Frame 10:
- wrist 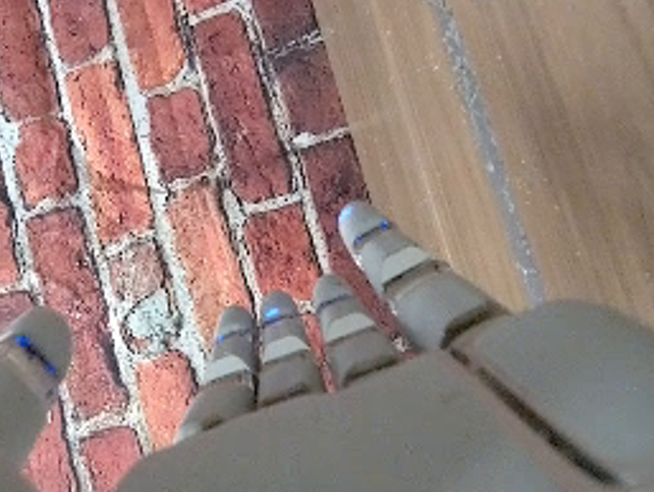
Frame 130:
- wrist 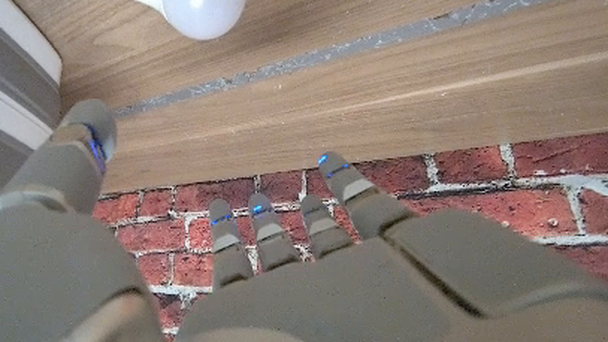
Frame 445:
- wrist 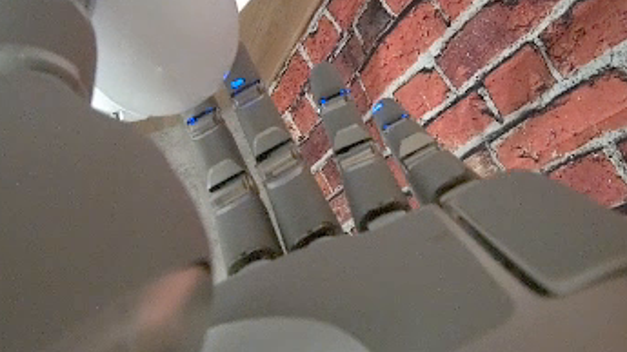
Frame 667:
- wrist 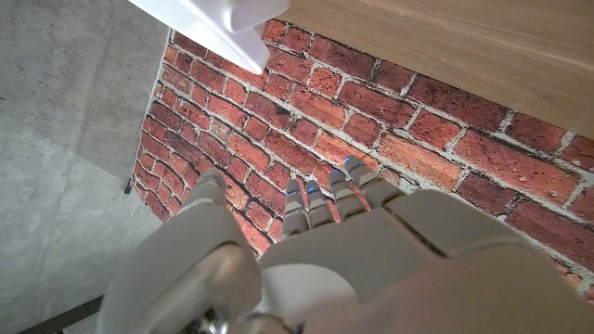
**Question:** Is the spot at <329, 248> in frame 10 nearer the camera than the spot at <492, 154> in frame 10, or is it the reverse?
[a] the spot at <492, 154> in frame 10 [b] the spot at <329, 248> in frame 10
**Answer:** [a]

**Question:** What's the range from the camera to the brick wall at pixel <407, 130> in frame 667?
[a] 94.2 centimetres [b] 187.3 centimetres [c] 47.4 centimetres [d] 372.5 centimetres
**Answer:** [c]

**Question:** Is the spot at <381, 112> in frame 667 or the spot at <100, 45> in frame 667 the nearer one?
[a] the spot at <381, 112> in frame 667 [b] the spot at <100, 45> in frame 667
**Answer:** [a]

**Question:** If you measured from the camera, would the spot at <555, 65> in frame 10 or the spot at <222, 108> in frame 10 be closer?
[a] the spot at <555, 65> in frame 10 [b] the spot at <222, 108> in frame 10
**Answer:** [a]

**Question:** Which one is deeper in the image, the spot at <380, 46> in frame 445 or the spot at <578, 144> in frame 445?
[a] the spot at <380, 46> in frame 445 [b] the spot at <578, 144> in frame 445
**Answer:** [a]

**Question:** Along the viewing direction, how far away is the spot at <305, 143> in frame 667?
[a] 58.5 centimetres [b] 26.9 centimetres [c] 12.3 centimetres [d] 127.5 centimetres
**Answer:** [a]

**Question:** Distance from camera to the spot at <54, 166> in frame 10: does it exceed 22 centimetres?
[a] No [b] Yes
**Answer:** [b]

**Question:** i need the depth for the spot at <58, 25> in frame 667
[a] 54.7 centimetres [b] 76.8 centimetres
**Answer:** [a]

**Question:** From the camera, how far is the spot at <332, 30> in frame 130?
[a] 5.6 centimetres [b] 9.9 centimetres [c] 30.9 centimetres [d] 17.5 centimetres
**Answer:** [c]

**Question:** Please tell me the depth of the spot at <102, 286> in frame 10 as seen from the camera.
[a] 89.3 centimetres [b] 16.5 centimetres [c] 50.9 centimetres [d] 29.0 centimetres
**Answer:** [c]

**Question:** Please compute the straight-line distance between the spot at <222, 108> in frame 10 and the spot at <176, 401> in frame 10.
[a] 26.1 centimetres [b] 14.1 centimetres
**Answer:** [a]

